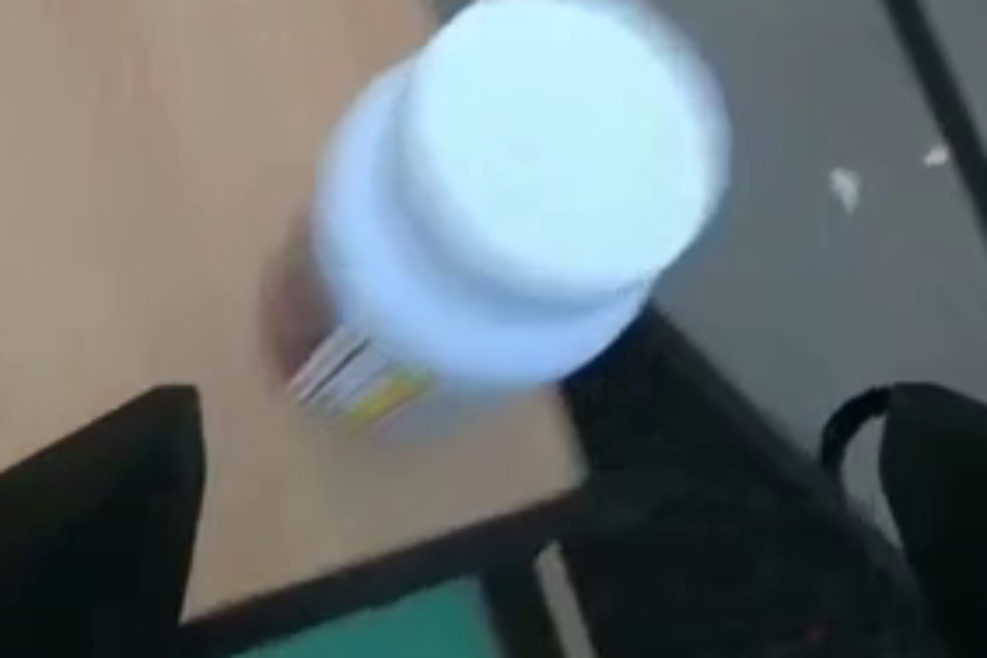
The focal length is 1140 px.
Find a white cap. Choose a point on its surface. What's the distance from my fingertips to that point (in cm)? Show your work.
Where the fingertips would meet: at (542, 427), depth ≈ 10.9 cm
White cap: at (561, 127), depth ≈ 17.4 cm
Ahead = object depth - fingertip depth = 17.4 - 10.9 = 6.5 cm
Right of the fingertips ≈ 0.9 cm
Down from the fingertips ≈ -3.5 cm
Distance = √(ahead² + right² + down²) = √(6.5² + 0.9² + (-3.5)²) = 7.4 cm
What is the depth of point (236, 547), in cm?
27.9
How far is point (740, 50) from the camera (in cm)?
148.5
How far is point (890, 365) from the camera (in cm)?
140.8
